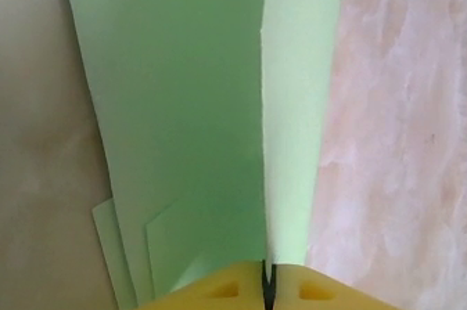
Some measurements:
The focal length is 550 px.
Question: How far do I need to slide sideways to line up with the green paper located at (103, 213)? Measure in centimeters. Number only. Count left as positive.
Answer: 2.8

